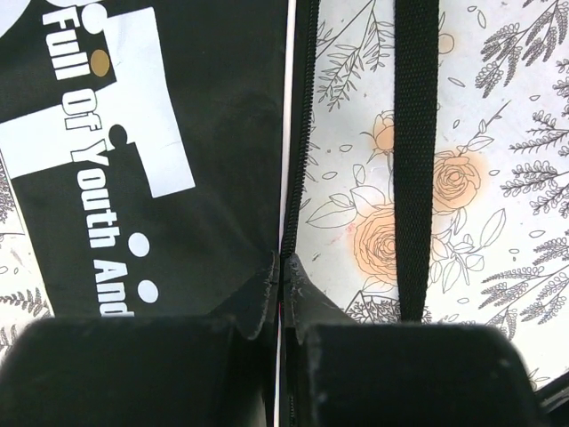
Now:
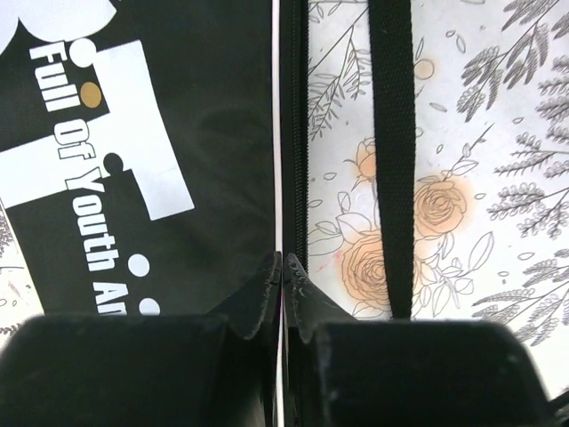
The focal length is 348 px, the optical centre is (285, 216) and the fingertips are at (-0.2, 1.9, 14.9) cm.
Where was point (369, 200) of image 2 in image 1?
[384, 173]
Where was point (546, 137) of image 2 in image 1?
[561, 115]
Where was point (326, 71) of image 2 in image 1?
[347, 42]
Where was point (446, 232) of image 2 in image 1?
[459, 208]
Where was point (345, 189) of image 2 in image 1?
[360, 162]
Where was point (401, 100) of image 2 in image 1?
[421, 73]
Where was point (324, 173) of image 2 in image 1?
[340, 144]
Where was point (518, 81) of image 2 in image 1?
[537, 58]
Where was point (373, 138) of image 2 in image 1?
[392, 111]
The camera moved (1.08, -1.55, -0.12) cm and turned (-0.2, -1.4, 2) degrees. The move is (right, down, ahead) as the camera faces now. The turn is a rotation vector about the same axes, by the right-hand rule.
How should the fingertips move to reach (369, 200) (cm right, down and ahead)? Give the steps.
In image 1: (384, 173)
Lens distortion: small
Without the rotation = (384, 173) rotated by (0.2, 1.4, -2) degrees = (392, 168)
Parallax in y = 168 - 200 = -32 px
Pixels from centre = 168 - 216 = -48 px
Depth = (focal length * move down - pixels from centre * move ahead) / parallax = (348 * (-1.55) - (-48) * (-0.12)) / (-32) = (-539.4 - 5.76) / (-32) = -545.16 / (-32) = 17.0 cm
Right of the camera = (x - centre x) * depth / focal length = (369 - 285) * 17.0 / 348 = 4.1 cm
Down from the camera = (y - centre y) * depth / focal length = (200 - 216) * 17.0 / 348 = -0.8 cm
Offset = (right, down, depth) - fingertips = (4.1, -0.8, 17.0) - (-0.2, 1.9, 14.9) = (4.3, -2.7, 2.1) cm
Is that point where the fingertips would close? no
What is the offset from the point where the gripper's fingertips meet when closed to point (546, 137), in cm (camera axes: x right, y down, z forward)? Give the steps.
In image 1: (561, 115)
Lens distortion: small
Without the rotation = (561, 115) rotated by (0.2, 1.4, -2) degrees = (572, 102)
Parallax in y = 102 - 137 = -35 px
Pixels from centre = 102 - 216 = -114 px
Depth = (focal length * move down - pixels from centre * move ahead) / parallax = (348 * (-1.55) - (-114) * (-0.12)) / (-35) = (-539.4 - 13.68) / (-35) = -553.08 / (-35) = 15.8 cm
Right of the camera: about 12.0 cm
Down from the camera: about -3.7 cm
Offset = (right, down, depth) - fingertips = (12.0, -3.7, 15.8) - (-0.2, 1.9, 14.9) = (12.2, -5.6, 0.9) cm
Is that point where the fingertips would close? no
